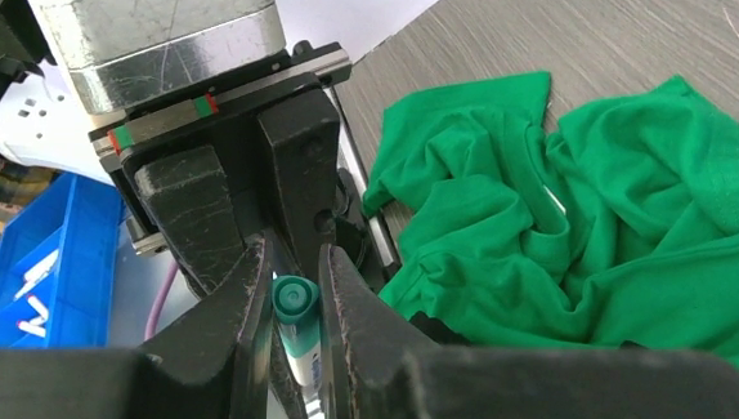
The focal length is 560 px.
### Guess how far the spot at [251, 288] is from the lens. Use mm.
~108 mm

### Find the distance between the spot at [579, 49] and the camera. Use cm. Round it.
~47 cm

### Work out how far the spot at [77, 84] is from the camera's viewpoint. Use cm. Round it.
~9 cm

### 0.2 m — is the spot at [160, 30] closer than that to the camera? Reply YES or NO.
YES

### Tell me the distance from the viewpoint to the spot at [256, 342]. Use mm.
~92 mm

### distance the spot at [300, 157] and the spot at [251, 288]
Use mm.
~56 mm

